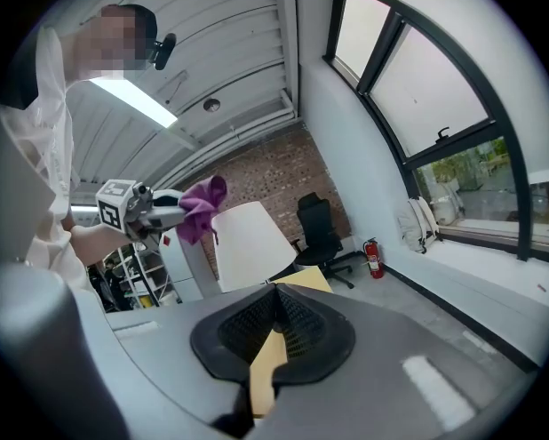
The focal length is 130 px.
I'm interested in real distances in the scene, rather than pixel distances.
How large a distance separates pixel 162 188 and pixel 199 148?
1.112 meters

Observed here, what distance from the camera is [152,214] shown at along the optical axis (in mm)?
190

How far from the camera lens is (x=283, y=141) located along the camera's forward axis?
6.964ft

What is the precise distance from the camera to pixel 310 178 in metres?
2.086

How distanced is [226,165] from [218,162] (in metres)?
0.179

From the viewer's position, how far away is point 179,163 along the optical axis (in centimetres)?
232.3

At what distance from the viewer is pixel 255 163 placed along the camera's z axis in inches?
86.90

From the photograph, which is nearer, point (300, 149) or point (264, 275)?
point (264, 275)

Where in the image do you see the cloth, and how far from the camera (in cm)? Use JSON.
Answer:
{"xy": [201, 208], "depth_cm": 20.4}

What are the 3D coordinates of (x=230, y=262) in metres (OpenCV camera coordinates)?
(-0.095, 0.092, 0.277)

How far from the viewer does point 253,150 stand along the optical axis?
86.76 inches

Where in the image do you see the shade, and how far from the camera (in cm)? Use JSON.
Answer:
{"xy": [251, 244], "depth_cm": 27.9}

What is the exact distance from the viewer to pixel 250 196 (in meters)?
2.248

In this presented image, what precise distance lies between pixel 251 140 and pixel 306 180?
1.210 m

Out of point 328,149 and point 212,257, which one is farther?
point 212,257

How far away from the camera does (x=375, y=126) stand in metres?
0.901

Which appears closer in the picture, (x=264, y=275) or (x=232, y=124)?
(x=264, y=275)

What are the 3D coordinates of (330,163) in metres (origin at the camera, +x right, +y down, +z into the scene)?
(0.841, -0.864, 1.861)

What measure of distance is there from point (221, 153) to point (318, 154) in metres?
1.694
